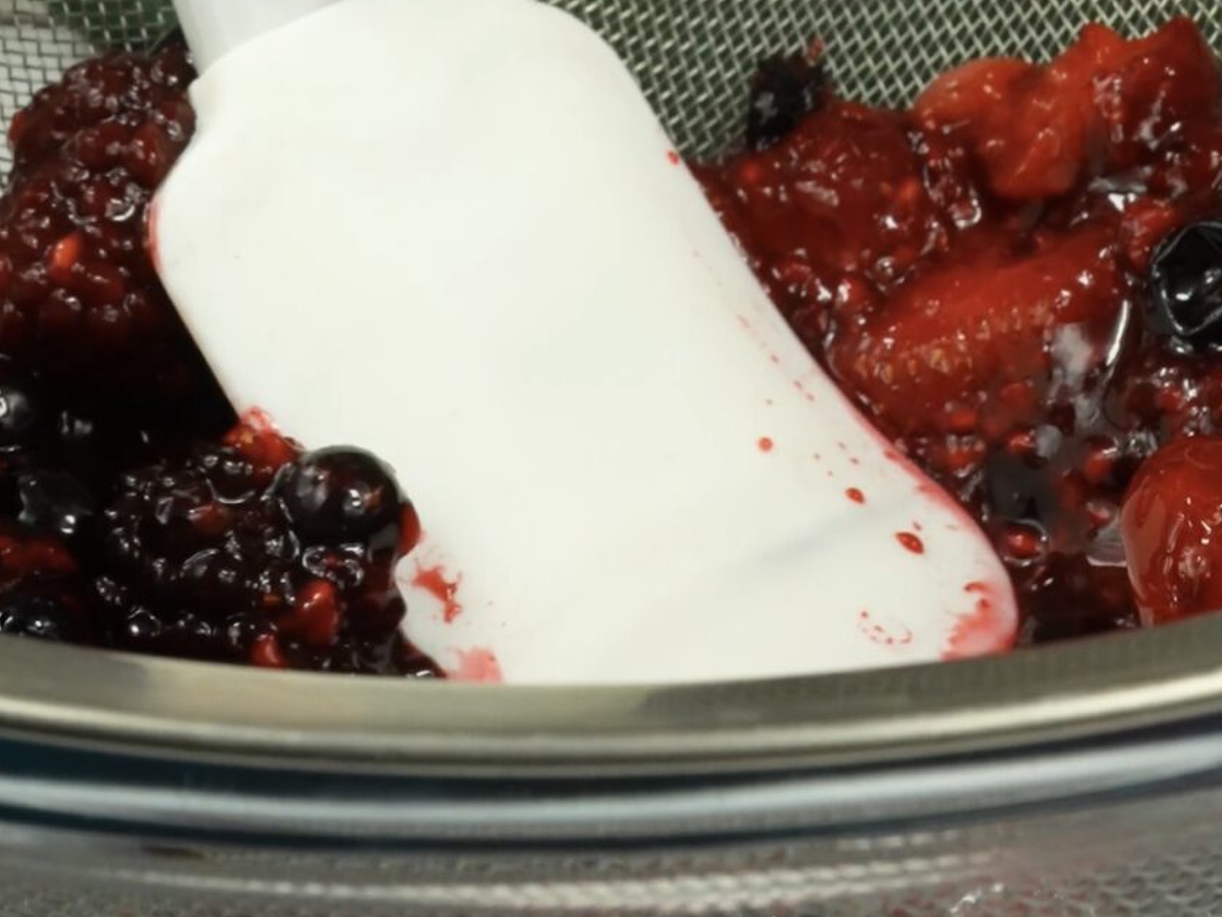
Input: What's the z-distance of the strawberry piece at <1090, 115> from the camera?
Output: Roughly 294 mm from the viewpoint.
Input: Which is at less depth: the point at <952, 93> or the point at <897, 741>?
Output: The point at <897, 741> is in front.
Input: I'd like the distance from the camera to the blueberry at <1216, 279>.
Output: The depth is 277 mm.
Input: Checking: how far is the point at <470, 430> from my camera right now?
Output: Estimated at 256 mm.
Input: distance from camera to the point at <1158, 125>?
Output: Roughly 294 mm.
